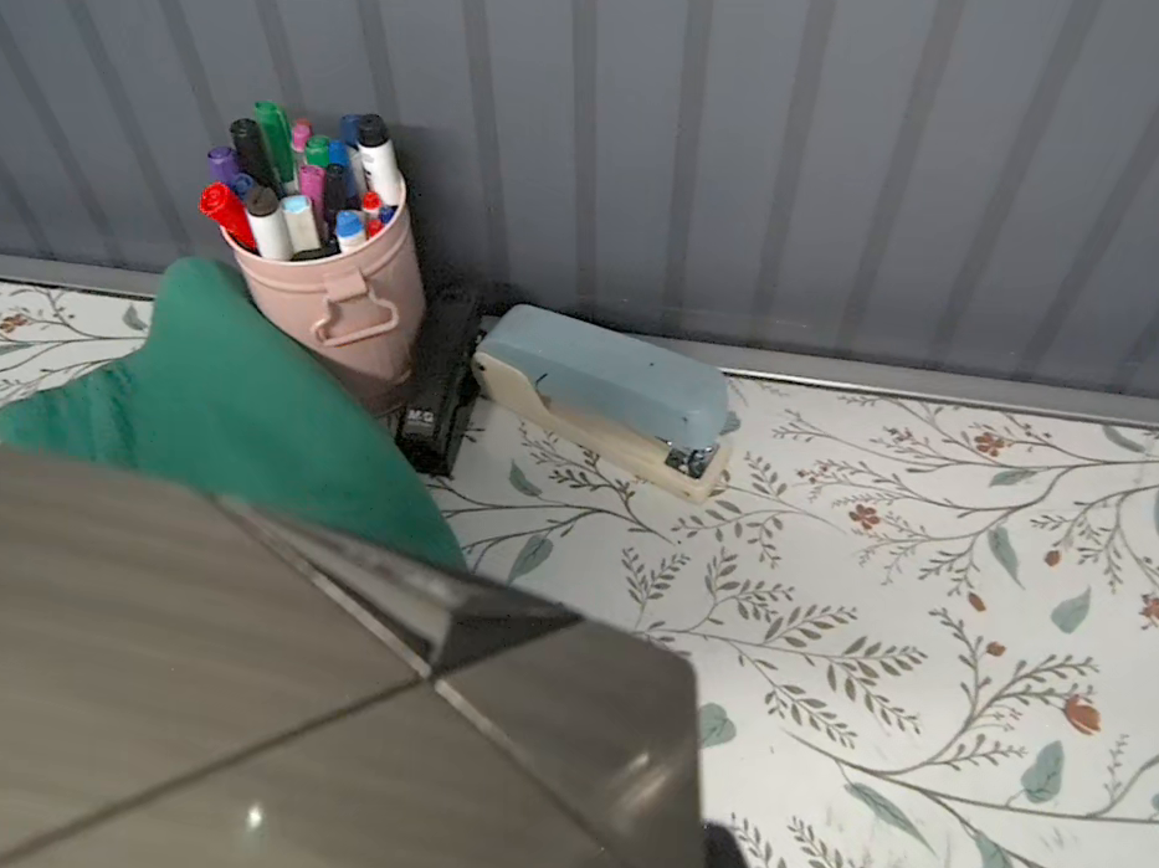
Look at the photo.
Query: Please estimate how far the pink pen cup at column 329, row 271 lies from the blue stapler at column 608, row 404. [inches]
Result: 6.0
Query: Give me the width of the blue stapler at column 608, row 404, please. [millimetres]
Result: 67
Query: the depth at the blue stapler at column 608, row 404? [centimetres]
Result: 44.3
